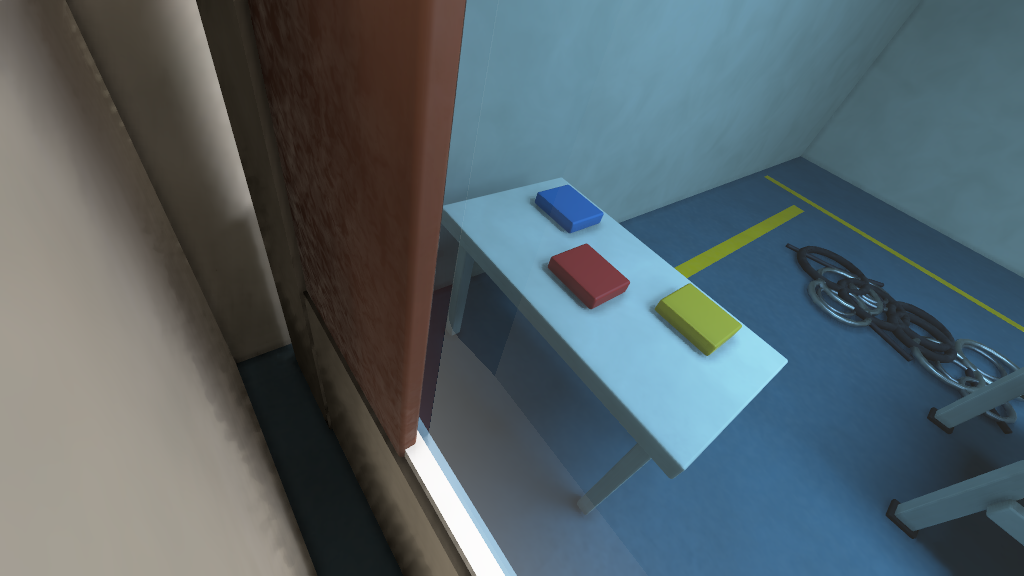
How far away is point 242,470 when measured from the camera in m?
0.592

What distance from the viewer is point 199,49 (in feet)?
3.406

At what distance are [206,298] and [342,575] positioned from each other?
1.103 metres

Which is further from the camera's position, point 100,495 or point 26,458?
point 100,495

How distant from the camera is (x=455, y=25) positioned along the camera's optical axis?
31.6 cm

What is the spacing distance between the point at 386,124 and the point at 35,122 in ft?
0.794

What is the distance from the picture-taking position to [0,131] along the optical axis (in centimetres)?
20.9

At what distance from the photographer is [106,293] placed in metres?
0.278

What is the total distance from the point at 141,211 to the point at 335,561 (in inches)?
51.42

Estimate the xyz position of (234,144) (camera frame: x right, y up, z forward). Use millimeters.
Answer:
(-840, 435, 1231)

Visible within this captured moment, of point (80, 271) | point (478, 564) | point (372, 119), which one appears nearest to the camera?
point (80, 271)

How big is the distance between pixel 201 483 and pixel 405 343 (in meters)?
0.291

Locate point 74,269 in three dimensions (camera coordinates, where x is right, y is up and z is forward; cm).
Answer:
(-25.2, 1.1, 23.4)

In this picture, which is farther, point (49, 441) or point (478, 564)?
point (478, 564)

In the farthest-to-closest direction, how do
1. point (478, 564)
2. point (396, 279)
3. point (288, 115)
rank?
point (478, 564) > point (288, 115) > point (396, 279)

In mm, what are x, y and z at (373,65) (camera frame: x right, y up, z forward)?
(-131, 211, 385)

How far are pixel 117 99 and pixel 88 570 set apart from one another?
52.61 inches

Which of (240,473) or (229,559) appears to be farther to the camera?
(240,473)

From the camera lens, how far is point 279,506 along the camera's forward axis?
0.984 meters

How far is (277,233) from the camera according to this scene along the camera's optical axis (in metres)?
1.073

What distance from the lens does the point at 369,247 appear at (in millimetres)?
571

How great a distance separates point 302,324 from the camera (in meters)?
1.282

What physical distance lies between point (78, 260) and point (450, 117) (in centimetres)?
27.9
